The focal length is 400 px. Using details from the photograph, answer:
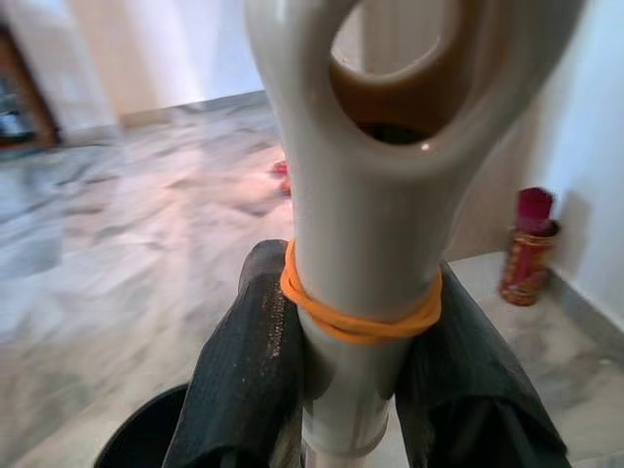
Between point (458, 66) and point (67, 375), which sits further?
point (67, 375)

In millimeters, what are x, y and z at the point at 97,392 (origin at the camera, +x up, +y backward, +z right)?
(-382, -941, -519)

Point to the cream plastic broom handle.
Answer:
[366,234]

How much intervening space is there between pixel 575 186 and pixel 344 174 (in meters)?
1.022

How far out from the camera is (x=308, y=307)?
6.2 centimetres

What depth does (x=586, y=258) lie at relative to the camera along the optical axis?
2.955 feet

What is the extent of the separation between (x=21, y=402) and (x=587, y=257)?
1.365m

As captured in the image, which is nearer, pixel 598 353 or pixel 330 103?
pixel 330 103

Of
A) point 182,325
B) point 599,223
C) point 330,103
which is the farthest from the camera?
point 182,325

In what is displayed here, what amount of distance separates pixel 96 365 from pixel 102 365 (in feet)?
0.062

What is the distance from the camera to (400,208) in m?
0.066

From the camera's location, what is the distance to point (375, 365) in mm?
64

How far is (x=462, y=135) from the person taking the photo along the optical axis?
64mm

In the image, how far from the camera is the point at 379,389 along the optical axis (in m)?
0.074

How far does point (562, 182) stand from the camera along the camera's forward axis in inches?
36.63

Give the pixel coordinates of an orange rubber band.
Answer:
(355, 317)

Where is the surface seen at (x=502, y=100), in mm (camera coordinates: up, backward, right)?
(20, -60, 29)

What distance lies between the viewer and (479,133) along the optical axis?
0.207 ft

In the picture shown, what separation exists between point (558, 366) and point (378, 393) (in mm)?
986
